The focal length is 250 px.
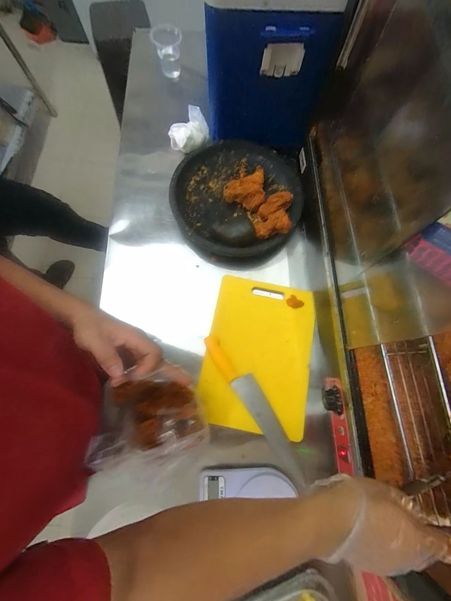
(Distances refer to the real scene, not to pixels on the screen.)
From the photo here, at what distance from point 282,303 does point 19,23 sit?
8.831 feet

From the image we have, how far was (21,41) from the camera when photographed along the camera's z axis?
1721 millimetres

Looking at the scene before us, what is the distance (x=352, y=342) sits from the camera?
0.461 m

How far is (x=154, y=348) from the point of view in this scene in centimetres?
34.3

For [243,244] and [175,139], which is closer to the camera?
[243,244]

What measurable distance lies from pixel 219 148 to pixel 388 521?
2.870ft

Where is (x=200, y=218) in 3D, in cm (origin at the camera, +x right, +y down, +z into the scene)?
(-6.7, -22.1, 66.6)

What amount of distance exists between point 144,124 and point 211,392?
0.795 metres

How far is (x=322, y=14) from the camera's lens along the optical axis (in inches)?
17.18

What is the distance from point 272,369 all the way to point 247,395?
0.287 ft

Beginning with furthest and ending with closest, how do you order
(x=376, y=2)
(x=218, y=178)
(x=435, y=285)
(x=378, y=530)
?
(x=218, y=178)
(x=376, y=2)
(x=435, y=285)
(x=378, y=530)

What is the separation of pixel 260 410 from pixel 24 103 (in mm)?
2089

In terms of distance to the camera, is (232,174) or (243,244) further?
(232,174)

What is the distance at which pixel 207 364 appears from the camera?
22.66 inches

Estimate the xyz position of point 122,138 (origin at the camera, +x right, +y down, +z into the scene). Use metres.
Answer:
(-0.332, -0.525, 0.807)

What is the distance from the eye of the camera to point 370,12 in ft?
1.360

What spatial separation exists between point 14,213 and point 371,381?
110.7 cm

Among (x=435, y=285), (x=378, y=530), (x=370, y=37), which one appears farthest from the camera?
(x=370, y=37)

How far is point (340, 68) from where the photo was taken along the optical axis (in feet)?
1.733

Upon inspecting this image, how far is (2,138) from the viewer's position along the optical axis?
4.468 feet

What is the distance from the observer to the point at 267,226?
0.608m

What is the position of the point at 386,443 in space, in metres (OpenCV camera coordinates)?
(0.280, 0.248, 0.427)

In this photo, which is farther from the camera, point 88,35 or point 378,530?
point 88,35
